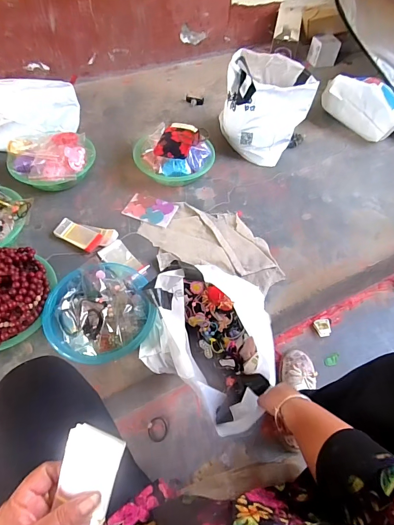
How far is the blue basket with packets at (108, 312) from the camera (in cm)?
72.5
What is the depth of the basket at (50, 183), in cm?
97.3
